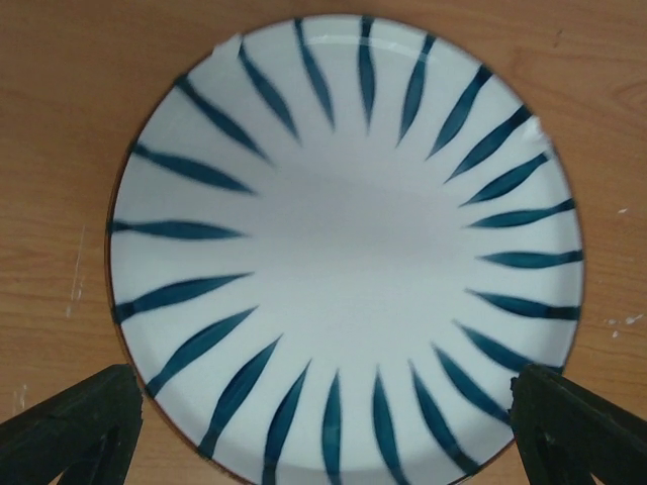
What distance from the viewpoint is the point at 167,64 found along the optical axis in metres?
0.22

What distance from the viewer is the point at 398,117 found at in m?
0.18

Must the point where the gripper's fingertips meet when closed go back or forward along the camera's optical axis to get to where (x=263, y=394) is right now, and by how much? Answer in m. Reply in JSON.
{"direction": "forward", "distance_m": 0.061}

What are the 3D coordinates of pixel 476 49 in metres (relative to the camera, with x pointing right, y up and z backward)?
(0.106, 0.133, -0.267)

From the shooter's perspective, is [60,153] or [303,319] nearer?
[303,319]

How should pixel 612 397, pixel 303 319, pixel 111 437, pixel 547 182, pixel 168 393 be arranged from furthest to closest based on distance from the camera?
pixel 612 397 > pixel 547 182 > pixel 303 319 > pixel 168 393 > pixel 111 437

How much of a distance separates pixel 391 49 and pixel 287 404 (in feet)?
0.53

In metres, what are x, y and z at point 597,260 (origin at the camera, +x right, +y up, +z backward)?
(0.198, -0.012, -0.279)

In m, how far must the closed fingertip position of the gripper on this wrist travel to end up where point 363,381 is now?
0.08

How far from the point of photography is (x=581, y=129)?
0.931 feet

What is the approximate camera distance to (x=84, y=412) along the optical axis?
2.89 inches

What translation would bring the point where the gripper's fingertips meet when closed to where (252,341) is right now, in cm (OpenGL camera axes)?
(-2.9, -0.4, -6.3)

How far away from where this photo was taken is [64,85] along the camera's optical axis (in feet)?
0.67

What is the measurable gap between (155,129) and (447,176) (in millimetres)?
127

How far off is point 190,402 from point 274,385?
0.03 m

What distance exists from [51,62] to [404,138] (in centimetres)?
18.7

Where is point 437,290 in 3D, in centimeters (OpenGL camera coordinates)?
(5.2, -2.1, -17.7)

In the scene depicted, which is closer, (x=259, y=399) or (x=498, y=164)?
(x=259, y=399)

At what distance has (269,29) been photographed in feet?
0.54

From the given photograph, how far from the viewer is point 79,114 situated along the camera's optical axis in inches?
8.10

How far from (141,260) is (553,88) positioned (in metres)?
0.29

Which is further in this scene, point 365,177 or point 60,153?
point 60,153

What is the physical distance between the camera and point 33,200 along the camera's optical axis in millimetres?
198

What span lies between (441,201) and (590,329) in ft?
0.59

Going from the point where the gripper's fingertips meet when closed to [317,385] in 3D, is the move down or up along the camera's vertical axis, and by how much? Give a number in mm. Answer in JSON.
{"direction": "down", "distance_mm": 23}

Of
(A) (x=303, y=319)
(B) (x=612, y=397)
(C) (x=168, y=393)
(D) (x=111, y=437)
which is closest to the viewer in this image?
(D) (x=111, y=437)

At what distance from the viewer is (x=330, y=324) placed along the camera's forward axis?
0.17 metres
